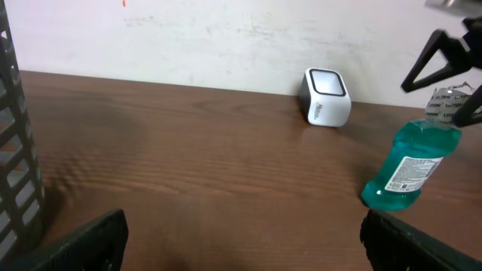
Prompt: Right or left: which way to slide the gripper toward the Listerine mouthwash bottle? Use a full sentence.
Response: In this image, the Listerine mouthwash bottle sits on the gripper's right.

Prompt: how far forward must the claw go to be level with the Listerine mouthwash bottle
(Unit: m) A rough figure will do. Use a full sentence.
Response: In the pointing direction, the distance still to close between the jaws and the Listerine mouthwash bottle is 0.17 m.

